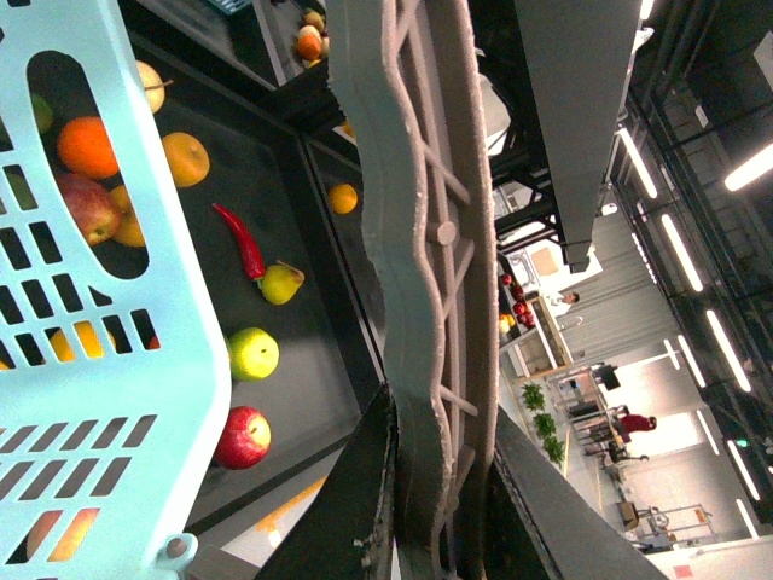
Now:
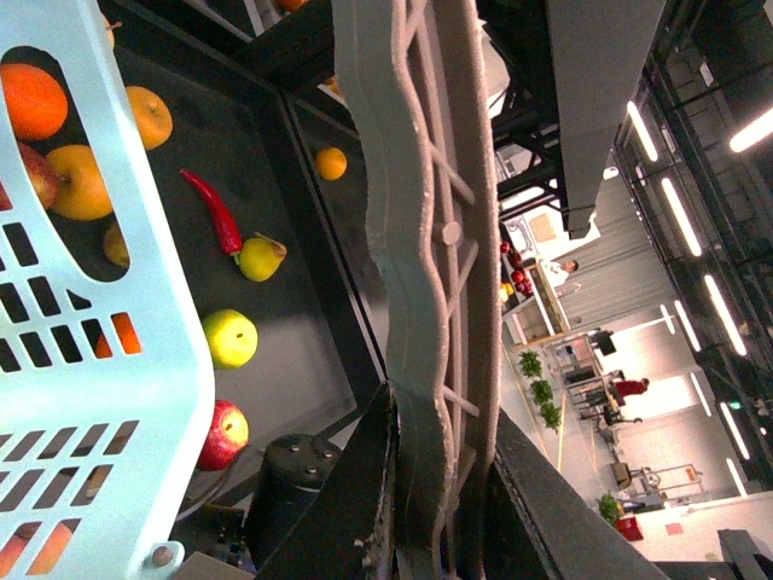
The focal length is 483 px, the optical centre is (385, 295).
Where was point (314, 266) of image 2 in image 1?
[327, 292]
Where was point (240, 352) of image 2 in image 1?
[264, 365]
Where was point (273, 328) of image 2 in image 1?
[292, 346]
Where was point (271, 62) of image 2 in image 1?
[292, 108]
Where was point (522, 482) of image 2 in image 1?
on the gripper
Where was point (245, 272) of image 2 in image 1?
[267, 296]
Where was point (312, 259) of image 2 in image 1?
[325, 285]
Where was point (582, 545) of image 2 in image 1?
on the gripper
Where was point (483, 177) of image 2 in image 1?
moved
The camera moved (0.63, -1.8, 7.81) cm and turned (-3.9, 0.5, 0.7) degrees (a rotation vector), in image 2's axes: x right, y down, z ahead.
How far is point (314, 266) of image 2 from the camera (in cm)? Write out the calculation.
Same point in image 1: (327, 292)
Lens distortion: small
Without the rotation = (327, 292) rotated by (3.9, -0.5, -0.7) degrees = (322, 260)
Shift in x = 322 - 314 = 8 px, too small to triangulate
Estimated depth ≈ 94.4 cm
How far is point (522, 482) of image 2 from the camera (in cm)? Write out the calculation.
Same point in image 1: it moves with the camera, so can't triangulate
Estimated depth ≈ 6.7 cm
